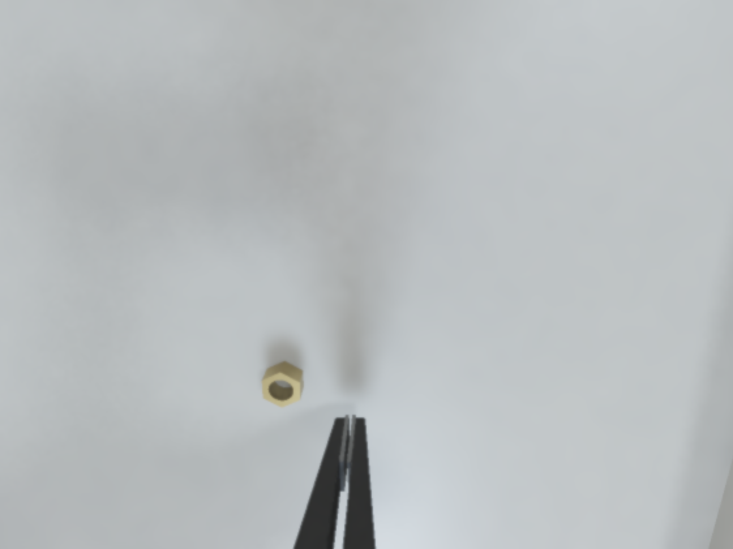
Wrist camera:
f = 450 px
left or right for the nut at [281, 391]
left
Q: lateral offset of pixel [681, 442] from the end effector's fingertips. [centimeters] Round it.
9cm right
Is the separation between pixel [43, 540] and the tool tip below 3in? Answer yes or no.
no
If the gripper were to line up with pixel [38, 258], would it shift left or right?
left
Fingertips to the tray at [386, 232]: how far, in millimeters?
53mm
